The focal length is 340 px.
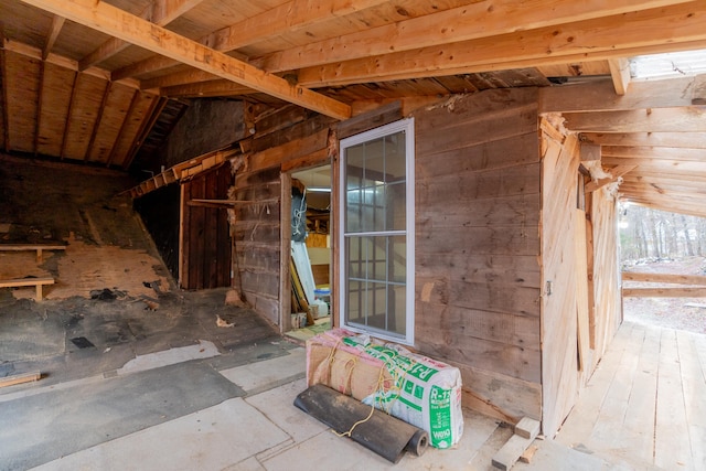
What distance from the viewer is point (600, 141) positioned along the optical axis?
3.13m

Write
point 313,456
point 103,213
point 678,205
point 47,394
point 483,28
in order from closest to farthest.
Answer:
point 483,28
point 313,456
point 47,394
point 678,205
point 103,213

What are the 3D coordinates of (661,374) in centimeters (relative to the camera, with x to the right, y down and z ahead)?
(375, 169, 416)

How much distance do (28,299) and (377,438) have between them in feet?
14.5

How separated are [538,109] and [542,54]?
0.61 meters

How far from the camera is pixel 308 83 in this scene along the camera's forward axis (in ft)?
9.94

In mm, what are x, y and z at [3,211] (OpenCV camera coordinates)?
(-6079, -423, 5945)

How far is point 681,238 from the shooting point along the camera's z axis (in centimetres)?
1823

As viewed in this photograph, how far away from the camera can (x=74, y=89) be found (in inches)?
214

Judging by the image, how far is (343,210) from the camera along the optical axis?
12.4 ft

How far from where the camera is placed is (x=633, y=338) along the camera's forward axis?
5.79 metres

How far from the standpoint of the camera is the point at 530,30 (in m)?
1.88

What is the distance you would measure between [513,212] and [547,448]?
1.58m

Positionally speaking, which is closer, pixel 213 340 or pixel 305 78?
pixel 305 78

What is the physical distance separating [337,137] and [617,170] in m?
3.17

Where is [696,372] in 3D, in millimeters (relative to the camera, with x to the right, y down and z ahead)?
(4253, 1693, 4227)

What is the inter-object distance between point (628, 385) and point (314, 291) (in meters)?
4.29

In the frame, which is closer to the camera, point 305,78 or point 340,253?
point 305,78

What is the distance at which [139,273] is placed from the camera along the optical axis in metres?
5.34

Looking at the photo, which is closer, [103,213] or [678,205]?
[678,205]

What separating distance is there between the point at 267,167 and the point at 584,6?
406cm

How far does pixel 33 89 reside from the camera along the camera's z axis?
18.0 feet

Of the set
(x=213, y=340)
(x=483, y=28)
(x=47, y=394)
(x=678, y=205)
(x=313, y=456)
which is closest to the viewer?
(x=483, y=28)
